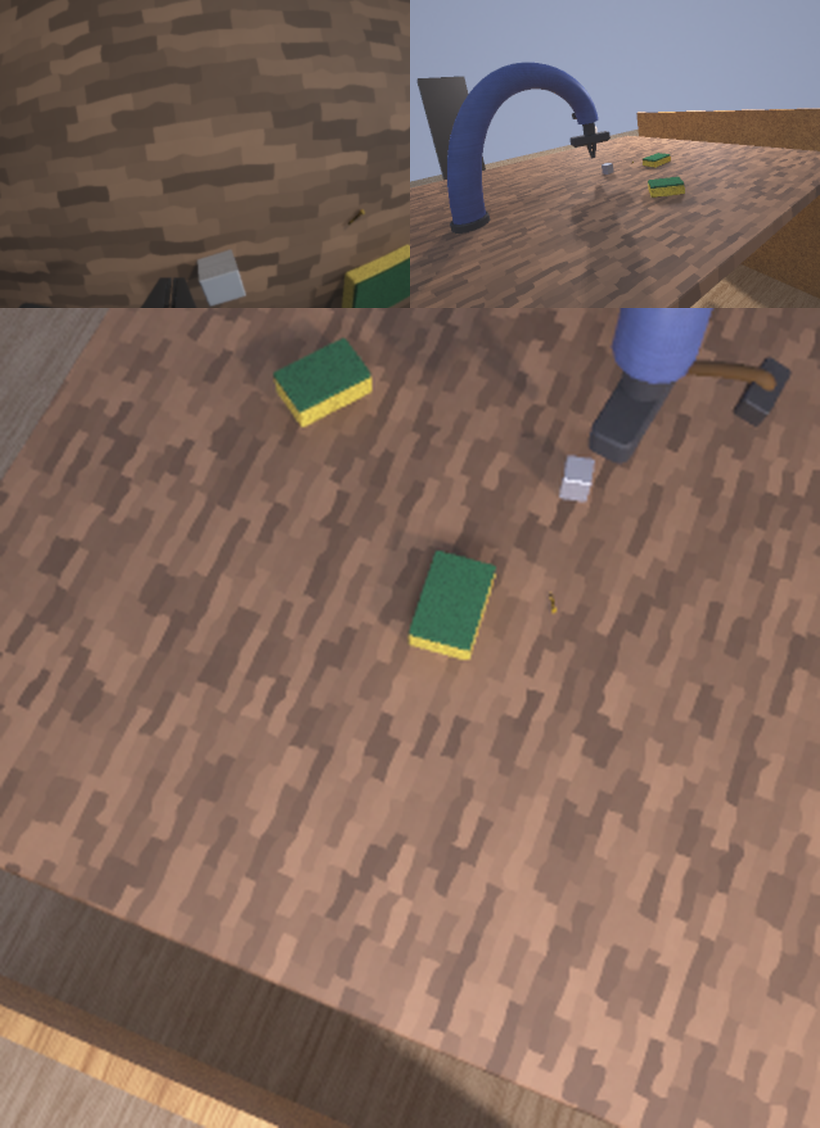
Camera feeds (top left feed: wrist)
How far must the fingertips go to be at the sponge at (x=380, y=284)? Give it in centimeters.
22.1 centimeters away.
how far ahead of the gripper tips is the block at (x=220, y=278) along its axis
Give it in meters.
Roughly 0.027 meters.
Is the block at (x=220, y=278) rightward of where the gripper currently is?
Yes
